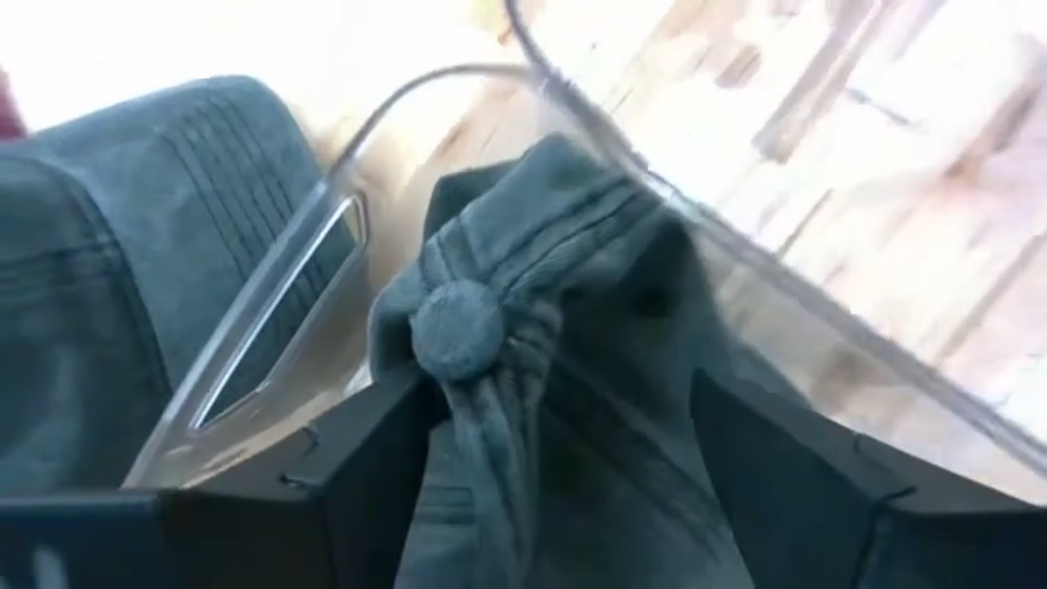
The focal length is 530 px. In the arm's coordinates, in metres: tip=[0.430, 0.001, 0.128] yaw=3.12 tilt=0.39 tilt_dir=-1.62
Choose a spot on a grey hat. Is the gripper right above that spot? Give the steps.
Grey hat: at (557, 295)
Where the gripper would land: (572, 386)
Gap right in the image ≈ -0.004 m
Gap up in the image ≈ 0.020 m
Image right, in the arm's axes = (cos(yaw), sin(yaw)) = (cos(3.12), sin(3.12)) = (-1.000, 0.022)
Image up, in the arm's axes = (-sin(yaw), cos(yaw)) = (-0.022, -1.000)
Move = gap right × image right + gap up × image up = -0.004 × (-1.000, 0.022) + 0.020 × (-0.022, -1.000) = (0.004, -0.020) m
Goal = tip + move = (0.430, 0.001) + (0.004, -0.020) = (0.434, -0.019) m
Distance to move = √(0.004² + (-0.020)²) = 0.02040 m
Lined up (within 0.02 m)? 0.02040 ≥ 0.02, so no
